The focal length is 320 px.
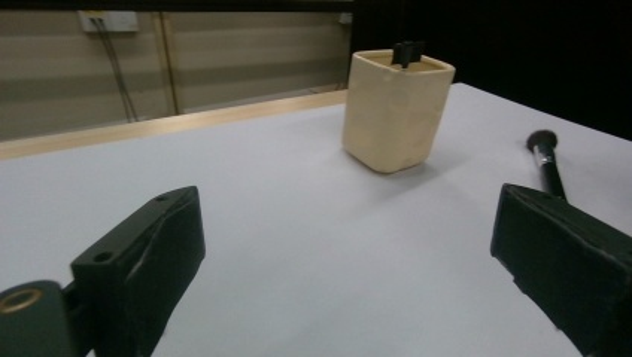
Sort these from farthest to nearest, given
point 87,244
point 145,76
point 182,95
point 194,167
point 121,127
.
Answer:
point 182,95 > point 145,76 > point 121,127 > point 194,167 > point 87,244

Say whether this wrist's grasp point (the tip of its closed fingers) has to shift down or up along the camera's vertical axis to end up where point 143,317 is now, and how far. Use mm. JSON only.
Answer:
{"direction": "down", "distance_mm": 22}

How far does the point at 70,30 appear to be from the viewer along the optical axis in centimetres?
107.8

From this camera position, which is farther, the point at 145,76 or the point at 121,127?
the point at 145,76

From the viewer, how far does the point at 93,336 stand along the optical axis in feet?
0.20

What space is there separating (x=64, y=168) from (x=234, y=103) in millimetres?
1353

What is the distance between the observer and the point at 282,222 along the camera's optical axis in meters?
0.27

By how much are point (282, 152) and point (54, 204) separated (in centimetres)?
21.0

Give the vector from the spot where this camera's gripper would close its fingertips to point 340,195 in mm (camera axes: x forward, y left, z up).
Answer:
(193, -13, -10)

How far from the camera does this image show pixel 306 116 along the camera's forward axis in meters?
0.45

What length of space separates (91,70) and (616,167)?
57.67 inches

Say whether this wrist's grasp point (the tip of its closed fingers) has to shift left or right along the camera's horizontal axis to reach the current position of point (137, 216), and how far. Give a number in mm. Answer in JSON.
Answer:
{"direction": "left", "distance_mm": 52}

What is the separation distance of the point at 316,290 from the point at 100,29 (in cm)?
131.3

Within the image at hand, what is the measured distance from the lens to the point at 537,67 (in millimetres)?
940

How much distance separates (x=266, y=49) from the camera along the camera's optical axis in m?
1.55

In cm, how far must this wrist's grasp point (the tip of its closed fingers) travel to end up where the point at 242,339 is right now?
12.2

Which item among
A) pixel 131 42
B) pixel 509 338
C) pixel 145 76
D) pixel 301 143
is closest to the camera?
pixel 509 338

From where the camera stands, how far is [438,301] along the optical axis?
21.6cm

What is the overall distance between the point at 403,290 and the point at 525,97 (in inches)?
40.20

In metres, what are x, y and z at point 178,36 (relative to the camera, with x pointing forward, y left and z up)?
(1.295, 0.554, 0.575)

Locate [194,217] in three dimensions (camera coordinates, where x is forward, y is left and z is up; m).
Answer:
(0.086, 0.032, -0.011)

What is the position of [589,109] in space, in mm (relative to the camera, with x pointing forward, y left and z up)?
(853, -731, 184)

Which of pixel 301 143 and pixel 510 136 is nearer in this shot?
pixel 301 143

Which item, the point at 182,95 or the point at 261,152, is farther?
the point at 182,95

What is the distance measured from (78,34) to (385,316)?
1.36 meters

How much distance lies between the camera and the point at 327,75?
1.86 metres

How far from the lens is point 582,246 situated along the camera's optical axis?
0.218 ft
